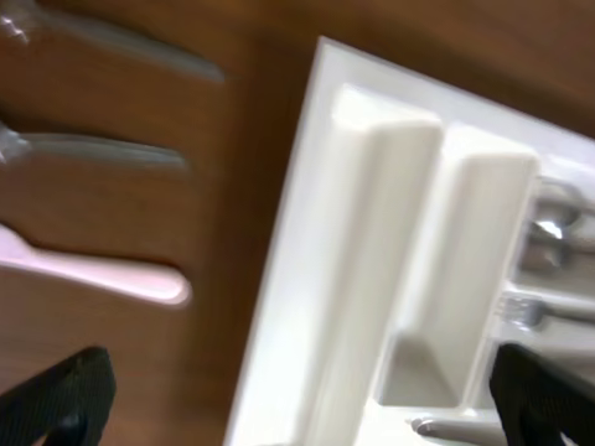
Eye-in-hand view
Estimate the distance from the camera to the white knife at column 45, row 259. Use inches. Use a full sentence. Along the camera's viewing axis, the white knife at column 45, row 259 is 9.6 in out.
Estimate the distance from the camera to the surface at column 438, row 291. Use inches. Use a full sentence. Along the camera's viewing axis, the surface at column 438, row 291 is 12.5 in out.
Estimate the distance from the camera to the surface at column 200, row 262. Use inches. Use a full sentence. Along the camera's viewing axis, the surface at column 200, row 262 is 10.6 in out.
Estimate the distance from the camera to the surface at column 247, row 197. Use inches. Use a full sentence. Along the camera's viewing axis, the surface at column 247, row 197 is 10.7 in out.
Estimate the distance from the camera to the surface at column 528, row 151. Use inches. Use a full sentence. Along the camera's viewing axis, the surface at column 528, row 151 is 10.7 in out.
